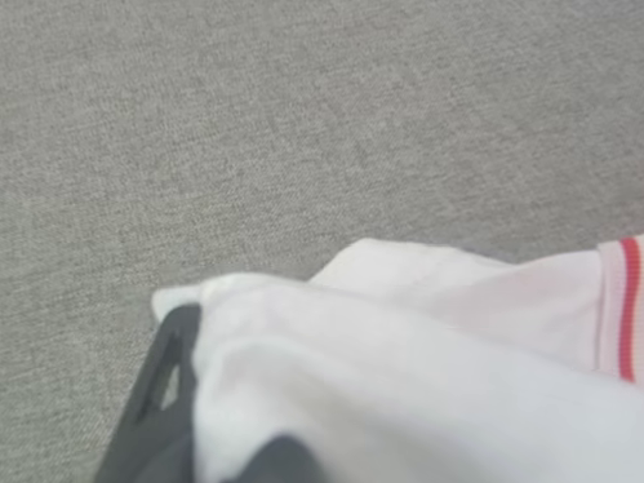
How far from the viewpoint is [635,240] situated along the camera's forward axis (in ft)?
0.557

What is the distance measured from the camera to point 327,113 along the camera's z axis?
0.199 m

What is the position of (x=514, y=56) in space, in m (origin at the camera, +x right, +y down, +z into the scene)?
(0.061, -0.059, 0.215)

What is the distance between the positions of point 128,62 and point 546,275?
0.150 meters

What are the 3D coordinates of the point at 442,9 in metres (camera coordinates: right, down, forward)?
(0.041, -0.080, 0.230)

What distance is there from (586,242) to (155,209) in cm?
11.5

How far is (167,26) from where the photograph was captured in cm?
22.7

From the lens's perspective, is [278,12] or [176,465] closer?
[176,465]

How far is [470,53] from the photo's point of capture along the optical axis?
216 mm

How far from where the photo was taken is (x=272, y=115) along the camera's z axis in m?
0.198

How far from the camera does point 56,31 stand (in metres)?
0.228

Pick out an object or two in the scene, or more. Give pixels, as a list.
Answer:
- cloth (203, 441)

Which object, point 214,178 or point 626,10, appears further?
point 626,10

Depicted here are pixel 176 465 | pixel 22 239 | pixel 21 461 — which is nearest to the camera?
pixel 176 465

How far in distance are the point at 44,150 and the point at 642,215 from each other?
172 mm

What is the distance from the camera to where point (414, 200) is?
17.9 cm

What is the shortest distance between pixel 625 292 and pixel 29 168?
0.166m

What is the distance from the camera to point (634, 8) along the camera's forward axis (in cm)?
23.1
